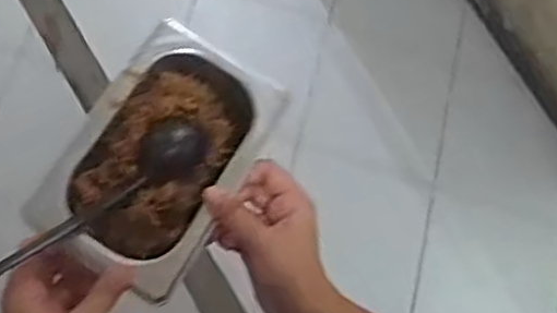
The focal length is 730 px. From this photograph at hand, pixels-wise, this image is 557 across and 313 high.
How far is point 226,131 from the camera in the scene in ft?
1.746

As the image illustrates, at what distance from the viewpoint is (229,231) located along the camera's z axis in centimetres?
48.3

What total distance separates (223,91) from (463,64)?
1.264 metres

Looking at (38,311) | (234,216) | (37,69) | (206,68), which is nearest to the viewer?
(38,311)

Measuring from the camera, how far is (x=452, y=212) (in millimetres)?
1639

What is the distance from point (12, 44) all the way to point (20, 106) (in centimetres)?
15.2

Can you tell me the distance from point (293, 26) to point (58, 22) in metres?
0.499

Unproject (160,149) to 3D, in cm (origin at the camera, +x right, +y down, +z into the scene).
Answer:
(-8.4, -0.5, 51.7)

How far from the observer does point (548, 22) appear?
160.7 cm

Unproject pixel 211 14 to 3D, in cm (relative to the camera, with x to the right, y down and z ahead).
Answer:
(-14.7, -31.1, 159.0)

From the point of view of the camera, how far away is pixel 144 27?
156.2 cm

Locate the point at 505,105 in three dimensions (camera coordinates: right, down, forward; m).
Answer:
(0.500, -0.115, 1.670)

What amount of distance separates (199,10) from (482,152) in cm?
69.4

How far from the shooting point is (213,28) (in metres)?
1.592

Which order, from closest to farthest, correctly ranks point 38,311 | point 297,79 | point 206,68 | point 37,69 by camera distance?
point 38,311, point 206,68, point 37,69, point 297,79

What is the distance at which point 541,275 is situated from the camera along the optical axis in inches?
66.63

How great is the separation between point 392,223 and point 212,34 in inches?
22.35

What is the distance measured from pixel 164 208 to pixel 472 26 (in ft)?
4.443

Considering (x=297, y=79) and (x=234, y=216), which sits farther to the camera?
(x=297, y=79)

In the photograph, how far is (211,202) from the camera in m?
0.482

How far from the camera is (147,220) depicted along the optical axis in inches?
19.52

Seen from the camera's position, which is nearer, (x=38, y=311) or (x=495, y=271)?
(x=38, y=311)

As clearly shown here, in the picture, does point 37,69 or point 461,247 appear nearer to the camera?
point 37,69
